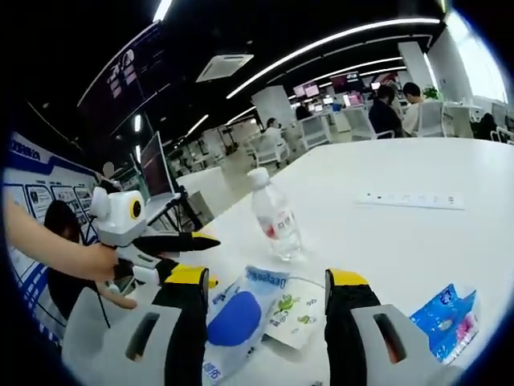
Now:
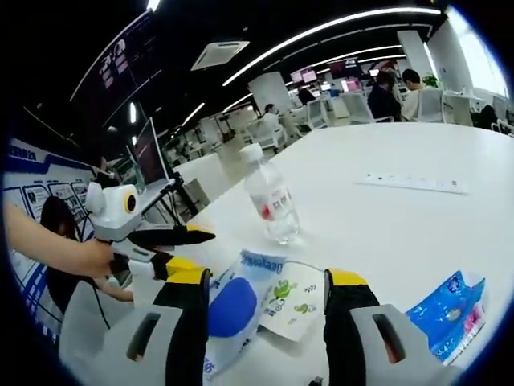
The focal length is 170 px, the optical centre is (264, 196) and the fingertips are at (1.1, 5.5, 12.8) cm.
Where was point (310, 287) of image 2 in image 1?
[311, 301]
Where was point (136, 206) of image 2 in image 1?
[142, 212]
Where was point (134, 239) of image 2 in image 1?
[139, 245]
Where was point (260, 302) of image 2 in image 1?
[265, 314]
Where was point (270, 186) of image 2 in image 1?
[275, 207]
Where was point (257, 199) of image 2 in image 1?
[263, 219]
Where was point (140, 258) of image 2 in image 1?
[145, 264]
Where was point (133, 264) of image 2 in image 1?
[138, 270]
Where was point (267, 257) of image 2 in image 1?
[272, 273]
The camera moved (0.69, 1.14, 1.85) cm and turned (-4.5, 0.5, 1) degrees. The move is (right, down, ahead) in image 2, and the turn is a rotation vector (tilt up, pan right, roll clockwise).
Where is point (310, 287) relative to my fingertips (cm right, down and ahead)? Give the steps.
Same point in image 1: (311, 301)
Lens distortion: too large to triangulate
Depth ≈ 14.3 cm
Right of the camera ≈ 4.4 cm
Down from the camera ≈ 8.9 cm
From the fingertips = (right, down, depth) - fingertips = (4.4, 8.9, 14.3) - (1.1, 5.5, 12.8) = (3.3, 3.4, 1.5) cm
If I closed now, would that point be between the fingertips? no
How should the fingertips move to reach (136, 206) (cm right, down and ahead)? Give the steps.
Same point in image 1: (142, 212)
Lens distortion: too large to triangulate
Depth ≈ 19.1 cm
Right of the camera ≈ -18.2 cm
Down from the camera ≈ 1.5 cm
From the fingertips = (right, down, depth) - fingertips = (-18.2, 1.5, 19.1) - (1.1, 5.5, 12.8) = (-19.3, -4.0, 6.3) cm
If I closed now, would that point be between the fingertips? no
